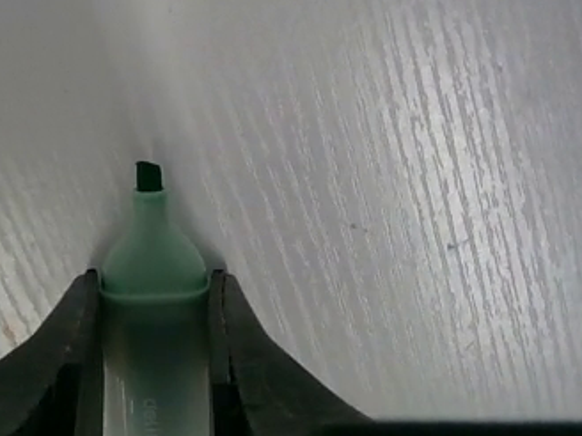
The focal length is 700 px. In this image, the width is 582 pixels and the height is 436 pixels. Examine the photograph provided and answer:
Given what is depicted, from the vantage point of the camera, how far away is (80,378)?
92mm

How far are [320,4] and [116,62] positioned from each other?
0.135 ft

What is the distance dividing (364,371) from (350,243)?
3.0 centimetres

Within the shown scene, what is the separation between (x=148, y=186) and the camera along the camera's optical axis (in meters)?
0.140

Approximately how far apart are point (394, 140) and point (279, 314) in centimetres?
4.4

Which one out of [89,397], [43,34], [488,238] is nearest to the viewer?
[89,397]

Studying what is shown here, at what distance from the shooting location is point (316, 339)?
0.513 ft

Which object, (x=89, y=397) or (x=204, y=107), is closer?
(x=89, y=397)

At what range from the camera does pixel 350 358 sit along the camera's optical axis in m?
0.159

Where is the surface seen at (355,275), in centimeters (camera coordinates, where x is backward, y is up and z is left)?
(-15.3, -1.2, -1.3)

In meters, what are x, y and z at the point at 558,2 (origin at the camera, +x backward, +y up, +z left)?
(-0.140, 0.041, -0.050)

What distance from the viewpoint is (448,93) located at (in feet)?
0.471

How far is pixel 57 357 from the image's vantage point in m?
0.094

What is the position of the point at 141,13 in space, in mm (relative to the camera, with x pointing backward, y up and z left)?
(-133, 40, 29)

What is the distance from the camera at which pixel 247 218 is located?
0.147 metres

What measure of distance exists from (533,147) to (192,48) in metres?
0.071

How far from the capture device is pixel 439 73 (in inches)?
5.60

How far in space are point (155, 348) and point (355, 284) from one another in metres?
0.045

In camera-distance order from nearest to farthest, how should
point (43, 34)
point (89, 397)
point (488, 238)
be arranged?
1. point (89, 397)
2. point (43, 34)
3. point (488, 238)

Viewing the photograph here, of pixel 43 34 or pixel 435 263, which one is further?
pixel 435 263

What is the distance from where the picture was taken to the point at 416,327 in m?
0.158

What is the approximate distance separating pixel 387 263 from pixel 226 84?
0.051 m
